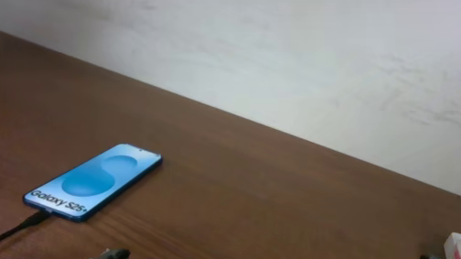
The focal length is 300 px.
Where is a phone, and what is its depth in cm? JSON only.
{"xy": [71, 196], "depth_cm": 33.2}
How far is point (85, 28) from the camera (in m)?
0.728
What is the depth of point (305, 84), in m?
0.603
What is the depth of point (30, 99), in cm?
52.8
